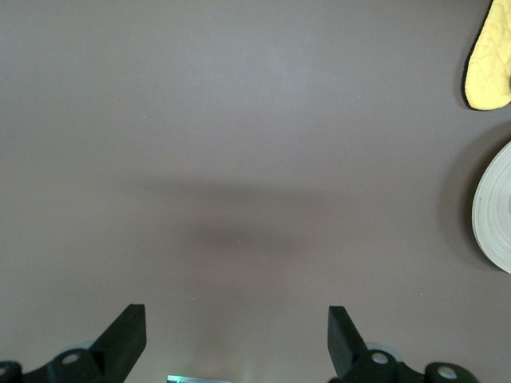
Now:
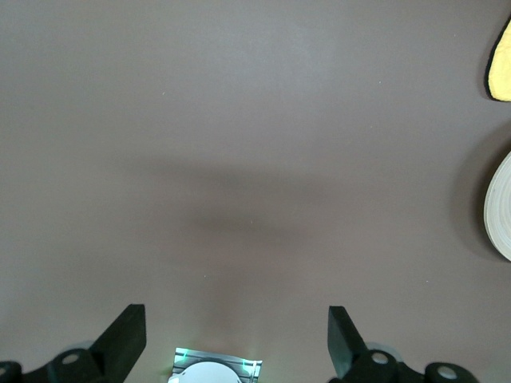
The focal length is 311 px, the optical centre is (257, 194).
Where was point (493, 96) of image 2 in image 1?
[471, 105]
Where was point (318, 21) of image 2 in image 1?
[293, 41]
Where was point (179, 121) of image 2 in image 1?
[160, 144]
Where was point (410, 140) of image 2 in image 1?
[393, 153]
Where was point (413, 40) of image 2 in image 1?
[389, 54]
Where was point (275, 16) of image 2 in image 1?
[251, 37]
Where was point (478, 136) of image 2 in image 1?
[460, 146]
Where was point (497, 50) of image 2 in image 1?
[470, 61]
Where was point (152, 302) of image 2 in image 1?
hidden
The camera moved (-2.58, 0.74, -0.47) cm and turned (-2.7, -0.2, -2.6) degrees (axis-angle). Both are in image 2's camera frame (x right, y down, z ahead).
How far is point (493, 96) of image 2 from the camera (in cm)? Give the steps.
In image 1: (471, 105)
Lens distortion: small
Corrected for the turn = (471, 105) rotated by (2.7, 0.2, 2.6) degrees = (480, 99)
Parallax in x = 480 - 493 = -13 px
Pixels from centre = 480 - 257 = 223 px
Depth = (focal length × move right - pixels from centre × move ahead) / parallax = (311 × (-2.58) - 223 × (-0.47)) / (-13) = (-802.38 - (-104.81)) / (-13) = -697.57 / (-13) = 53.7 cm
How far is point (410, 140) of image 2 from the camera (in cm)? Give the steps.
In image 1: (393, 153)
Lens distortion: small
Corrected for the turn = (393, 153) rotated by (2.7, 0.2, 2.6) degrees = (397, 144)
Parallax in x = 397 - 410 = -13 px
Pixels from centre = 397 - 257 = 140 px
Depth = (focal length × move right - pixels from centre × move ahead) / parallax = (311 × (-2.58) - 140 × (-0.47)) / (-13) = (-802.38 - (-65.8)) / (-13) = -736.58 / (-13) = 56.7 cm
